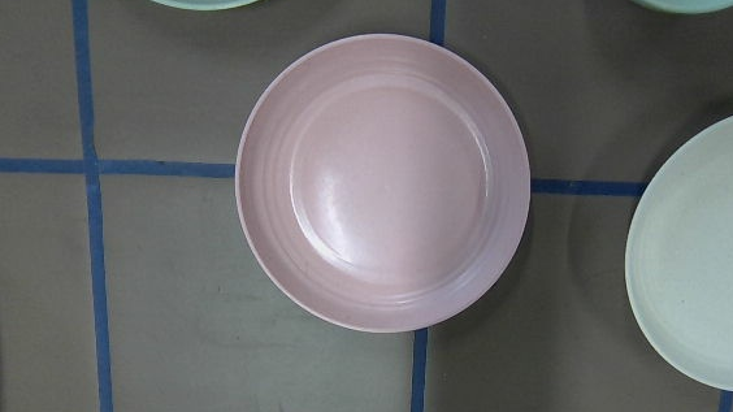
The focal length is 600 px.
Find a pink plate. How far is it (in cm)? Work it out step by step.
Position in the image: (382, 161)
Opposite edges: (383, 35), (383, 330)
Size in pixels = 330 - 35 = 295 px
Actual size ≈ 20.4 cm
Depth = focal length × actual size / size in pixels = 600 × 20.4 / 295 = 41.5 cm
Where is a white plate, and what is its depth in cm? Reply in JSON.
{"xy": [729, 243], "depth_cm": 43.9}
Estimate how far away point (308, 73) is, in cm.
40.6
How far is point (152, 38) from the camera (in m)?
0.413
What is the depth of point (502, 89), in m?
0.422
